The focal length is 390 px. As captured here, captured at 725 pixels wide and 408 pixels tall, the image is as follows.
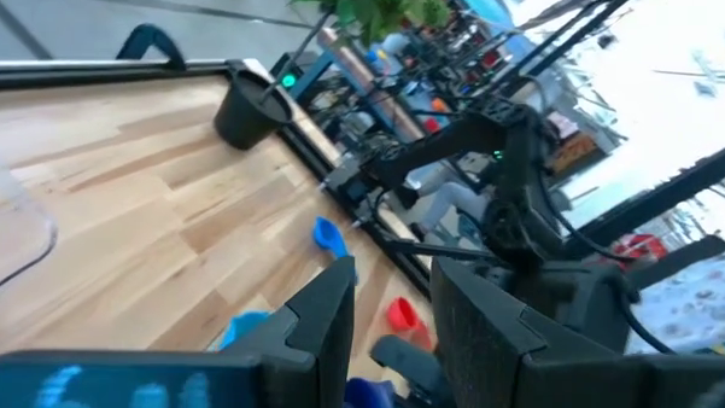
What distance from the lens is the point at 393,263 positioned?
84.5 centimetres

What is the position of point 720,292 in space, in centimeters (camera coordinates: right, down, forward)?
(244.7, 60.5, 264.1)

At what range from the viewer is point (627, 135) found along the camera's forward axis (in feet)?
15.707

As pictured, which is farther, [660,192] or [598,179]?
[598,179]

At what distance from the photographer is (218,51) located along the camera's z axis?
8.537 ft

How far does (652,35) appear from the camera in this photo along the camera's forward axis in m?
4.409

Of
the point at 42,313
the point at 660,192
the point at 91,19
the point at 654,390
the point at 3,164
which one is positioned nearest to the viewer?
the point at 654,390

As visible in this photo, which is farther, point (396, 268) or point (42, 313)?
point (396, 268)

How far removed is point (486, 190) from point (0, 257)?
1.764 metres

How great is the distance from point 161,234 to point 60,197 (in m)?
0.106

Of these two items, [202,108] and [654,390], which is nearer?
[654,390]

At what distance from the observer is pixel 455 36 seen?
328.0 cm

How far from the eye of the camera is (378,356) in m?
0.267

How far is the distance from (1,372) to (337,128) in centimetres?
227.2

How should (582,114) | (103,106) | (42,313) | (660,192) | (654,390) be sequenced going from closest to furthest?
(654,390) < (42,313) < (103,106) < (660,192) < (582,114)

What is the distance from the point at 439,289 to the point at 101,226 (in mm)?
442

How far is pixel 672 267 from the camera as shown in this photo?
3025 millimetres

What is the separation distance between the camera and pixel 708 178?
0.641m

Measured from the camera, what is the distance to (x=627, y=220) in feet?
2.336

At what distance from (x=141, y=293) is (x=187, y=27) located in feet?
8.482

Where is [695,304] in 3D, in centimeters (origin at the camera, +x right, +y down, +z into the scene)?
(229.6, 69.4, 266.3)

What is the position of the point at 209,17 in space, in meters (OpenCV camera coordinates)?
(-1.106, -1.346, 2.812)

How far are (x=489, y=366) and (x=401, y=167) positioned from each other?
2.233ft
